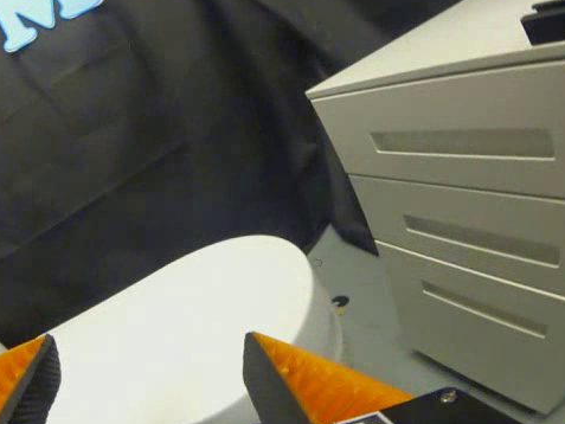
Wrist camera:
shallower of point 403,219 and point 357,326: point 403,219
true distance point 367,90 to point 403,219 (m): 0.212
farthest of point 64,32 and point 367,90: point 64,32
